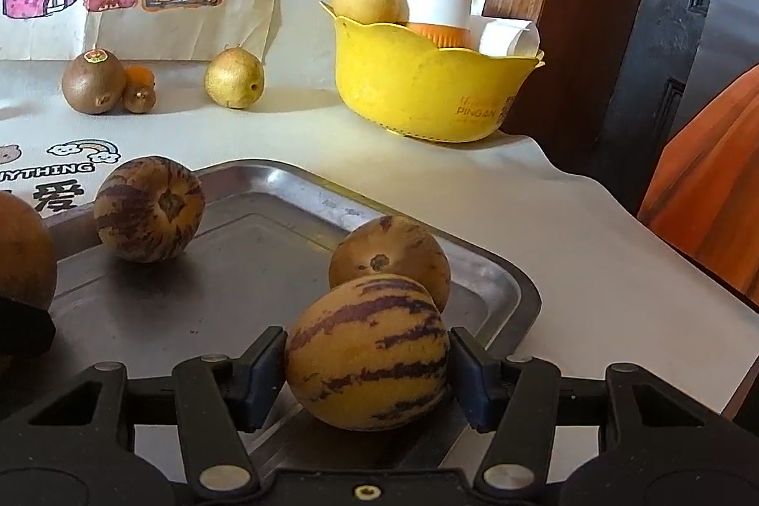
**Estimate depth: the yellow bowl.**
15.2 inches

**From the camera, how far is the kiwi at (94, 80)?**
13.0 inches

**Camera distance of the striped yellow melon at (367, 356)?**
4.4 inches

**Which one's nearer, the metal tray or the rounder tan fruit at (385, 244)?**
The rounder tan fruit

